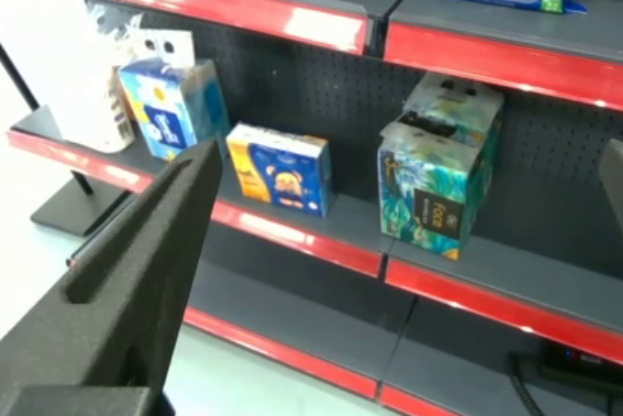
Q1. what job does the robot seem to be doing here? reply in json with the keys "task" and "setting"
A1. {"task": "picking or arranging packaged goods", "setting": "store-style shelves"}

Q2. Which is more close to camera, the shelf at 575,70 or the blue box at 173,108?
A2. the shelf

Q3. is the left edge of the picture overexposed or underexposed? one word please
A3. overexposed

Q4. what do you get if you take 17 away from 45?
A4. you get 28

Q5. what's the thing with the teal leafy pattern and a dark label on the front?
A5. it looks like a pack of face tissues in a leafy teal wrapper.

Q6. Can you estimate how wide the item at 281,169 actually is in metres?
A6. 0.159 metres

